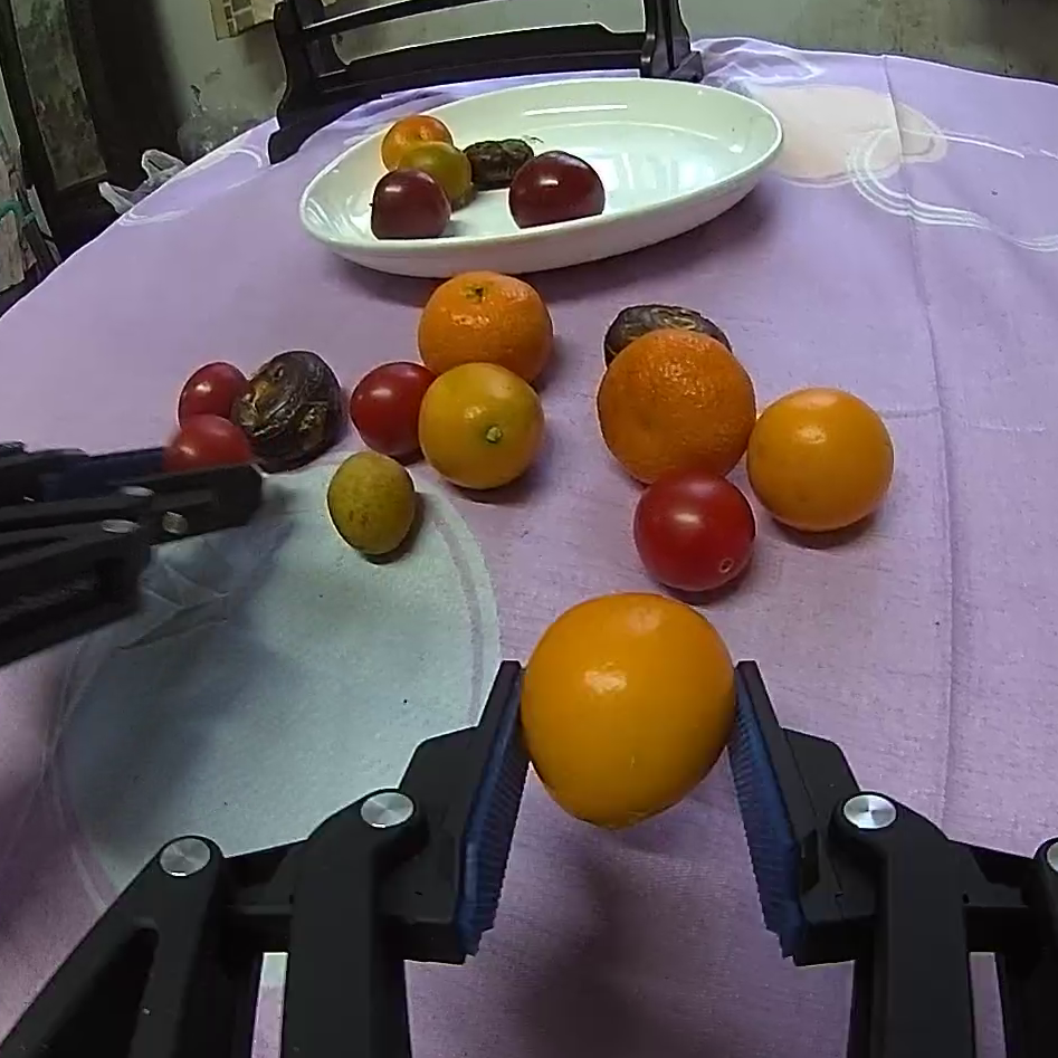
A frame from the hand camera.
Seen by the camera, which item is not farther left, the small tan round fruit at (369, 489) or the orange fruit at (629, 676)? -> the orange fruit
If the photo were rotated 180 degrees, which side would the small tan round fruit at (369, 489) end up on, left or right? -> right
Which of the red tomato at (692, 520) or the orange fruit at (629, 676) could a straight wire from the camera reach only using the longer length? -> the red tomato
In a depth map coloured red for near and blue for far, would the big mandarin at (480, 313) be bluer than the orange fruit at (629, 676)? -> yes
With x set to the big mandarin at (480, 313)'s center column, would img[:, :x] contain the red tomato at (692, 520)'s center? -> no
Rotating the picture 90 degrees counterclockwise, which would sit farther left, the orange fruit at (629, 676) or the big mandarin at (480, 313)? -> the big mandarin
